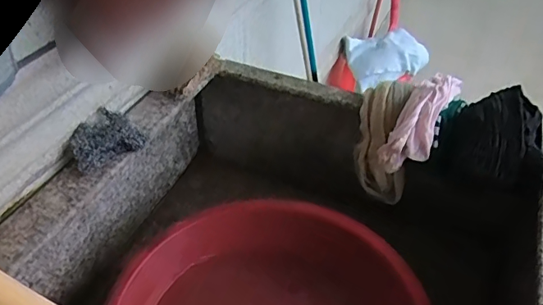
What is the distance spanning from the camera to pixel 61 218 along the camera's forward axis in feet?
1.77

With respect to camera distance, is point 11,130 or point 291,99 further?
point 291,99

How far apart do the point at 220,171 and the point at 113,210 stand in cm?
23.4

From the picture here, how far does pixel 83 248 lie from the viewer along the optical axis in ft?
2.18

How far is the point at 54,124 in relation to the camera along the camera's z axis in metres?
0.56

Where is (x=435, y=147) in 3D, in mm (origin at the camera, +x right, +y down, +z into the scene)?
(219, -7, 637)

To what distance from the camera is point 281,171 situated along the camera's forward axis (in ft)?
2.83

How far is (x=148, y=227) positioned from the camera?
79.8 cm

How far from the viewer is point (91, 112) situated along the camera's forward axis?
613 mm

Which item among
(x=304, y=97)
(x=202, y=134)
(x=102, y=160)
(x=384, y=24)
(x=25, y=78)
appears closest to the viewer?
(x=25, y=78)

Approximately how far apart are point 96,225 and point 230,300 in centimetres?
22.0

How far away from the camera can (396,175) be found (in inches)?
27.00

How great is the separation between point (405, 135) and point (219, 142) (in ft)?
1.20

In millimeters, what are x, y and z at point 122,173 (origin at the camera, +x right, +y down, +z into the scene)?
(-220, 31, 708)

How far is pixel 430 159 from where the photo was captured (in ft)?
2.10

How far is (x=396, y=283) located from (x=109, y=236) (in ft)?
1.38

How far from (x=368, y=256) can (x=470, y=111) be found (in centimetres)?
24.0

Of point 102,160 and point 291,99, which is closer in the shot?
point 102,160

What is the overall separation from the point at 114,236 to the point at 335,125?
381mm

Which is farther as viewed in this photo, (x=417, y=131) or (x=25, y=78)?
(x=417, y=131)

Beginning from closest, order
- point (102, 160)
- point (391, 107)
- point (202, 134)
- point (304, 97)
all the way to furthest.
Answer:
point (102, 160)
point (391, 107)
point (304, 97)
point (202, 134)

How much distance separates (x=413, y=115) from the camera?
62.9 cm

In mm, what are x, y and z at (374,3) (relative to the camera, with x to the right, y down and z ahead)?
(391, -566, 1821)
